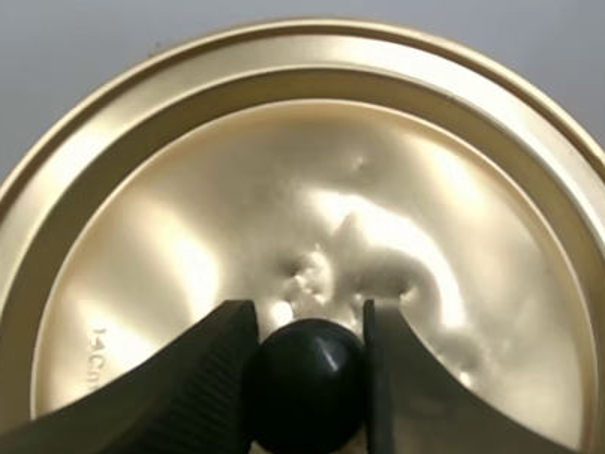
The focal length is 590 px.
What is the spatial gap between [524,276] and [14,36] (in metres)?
0.20

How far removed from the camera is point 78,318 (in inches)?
5.92

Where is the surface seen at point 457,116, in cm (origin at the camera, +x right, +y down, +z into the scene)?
(3.8, -2.7, 13.8)

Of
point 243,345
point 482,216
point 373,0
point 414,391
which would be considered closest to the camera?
point 414,391

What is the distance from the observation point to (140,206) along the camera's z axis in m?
0.15

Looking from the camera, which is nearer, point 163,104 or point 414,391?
point 414,391

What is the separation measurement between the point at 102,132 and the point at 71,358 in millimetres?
55

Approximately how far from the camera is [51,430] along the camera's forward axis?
0.07 m

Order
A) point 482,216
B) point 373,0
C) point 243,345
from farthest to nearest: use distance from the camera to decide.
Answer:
point 373,0 > point 482,216 > point 243,345

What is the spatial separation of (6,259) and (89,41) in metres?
0.13

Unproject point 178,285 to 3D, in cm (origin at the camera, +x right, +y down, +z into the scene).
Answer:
(-3.0, 1.4, 14.8)

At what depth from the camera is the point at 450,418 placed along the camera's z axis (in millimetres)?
71

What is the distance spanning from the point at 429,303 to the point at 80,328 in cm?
8.5

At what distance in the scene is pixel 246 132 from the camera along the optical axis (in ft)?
0.49

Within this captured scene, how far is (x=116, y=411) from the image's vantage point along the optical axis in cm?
8.0

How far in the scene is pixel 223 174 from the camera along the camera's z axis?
0.15 metres

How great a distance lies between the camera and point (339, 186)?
146mm

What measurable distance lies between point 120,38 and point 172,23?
0.02m

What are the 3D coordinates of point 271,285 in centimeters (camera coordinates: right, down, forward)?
(-0.7, 1.4, 14.5)

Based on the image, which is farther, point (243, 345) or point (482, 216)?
point (482, 216)

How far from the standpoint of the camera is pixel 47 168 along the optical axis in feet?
0.48

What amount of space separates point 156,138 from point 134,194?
0.01 meters

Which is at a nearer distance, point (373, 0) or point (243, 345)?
point (243, 345)
